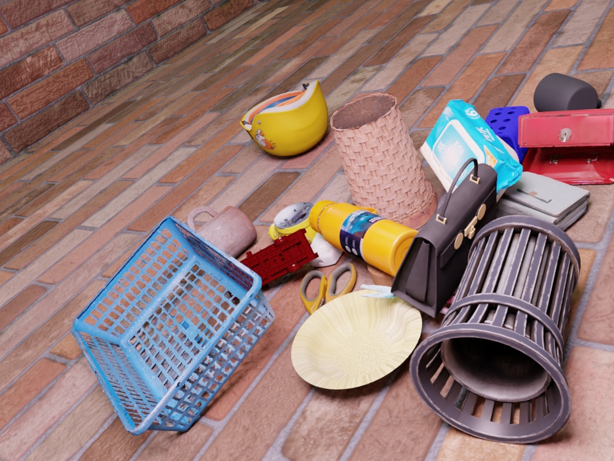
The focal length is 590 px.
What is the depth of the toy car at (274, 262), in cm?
100.5
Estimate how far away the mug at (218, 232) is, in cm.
112.3
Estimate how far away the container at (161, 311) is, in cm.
91.5
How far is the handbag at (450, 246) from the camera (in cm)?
76.9
